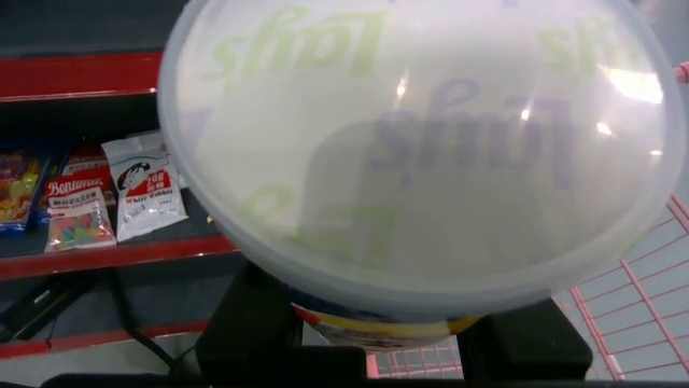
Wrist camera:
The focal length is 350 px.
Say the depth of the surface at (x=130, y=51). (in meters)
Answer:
0.361
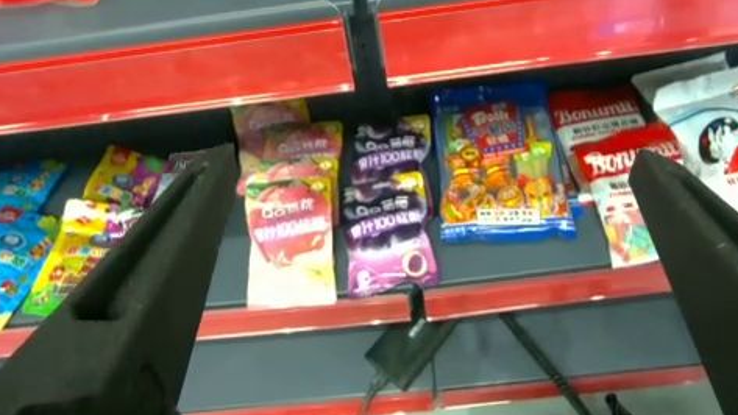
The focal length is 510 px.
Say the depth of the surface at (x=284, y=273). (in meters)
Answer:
0.638
